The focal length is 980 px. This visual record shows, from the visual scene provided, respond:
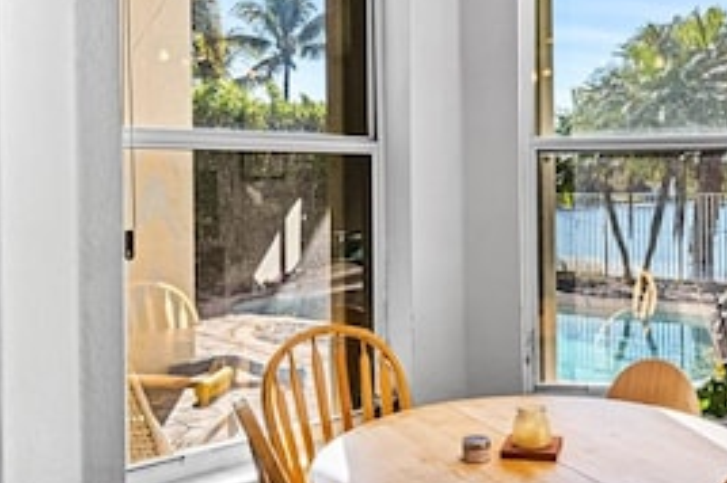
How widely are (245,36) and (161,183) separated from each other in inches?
19.5

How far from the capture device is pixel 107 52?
90.5 inches

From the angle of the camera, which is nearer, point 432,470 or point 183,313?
point 432,470

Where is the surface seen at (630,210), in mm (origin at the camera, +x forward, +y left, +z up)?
(3227, -900, 105)

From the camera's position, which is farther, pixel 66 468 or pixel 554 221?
pixel 554 221

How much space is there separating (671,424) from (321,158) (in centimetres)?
127

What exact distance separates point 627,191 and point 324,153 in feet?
3.43

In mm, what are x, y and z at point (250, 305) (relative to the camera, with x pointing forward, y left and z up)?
(2833, 308, -174)

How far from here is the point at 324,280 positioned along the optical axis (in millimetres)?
3008

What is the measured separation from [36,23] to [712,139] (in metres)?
2.11

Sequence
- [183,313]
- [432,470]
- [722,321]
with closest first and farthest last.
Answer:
1. [432,470]
2. [183,313]
3. [722,321]

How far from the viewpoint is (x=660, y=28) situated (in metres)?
3.16

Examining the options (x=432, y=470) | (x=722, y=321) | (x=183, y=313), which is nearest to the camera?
(x=432, y=470)

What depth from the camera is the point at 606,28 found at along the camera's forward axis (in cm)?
319

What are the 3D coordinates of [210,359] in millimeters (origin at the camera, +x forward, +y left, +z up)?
(2742, 404, -313)

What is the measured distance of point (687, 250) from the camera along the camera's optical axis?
3199 mm

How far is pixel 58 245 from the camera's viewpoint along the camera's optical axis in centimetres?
214

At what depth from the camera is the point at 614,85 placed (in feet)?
10.5

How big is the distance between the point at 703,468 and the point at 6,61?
63.2 inches

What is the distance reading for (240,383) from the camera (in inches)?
111

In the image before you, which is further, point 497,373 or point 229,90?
point 497,373

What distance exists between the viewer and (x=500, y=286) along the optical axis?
126 inches

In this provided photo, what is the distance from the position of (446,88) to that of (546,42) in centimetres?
41
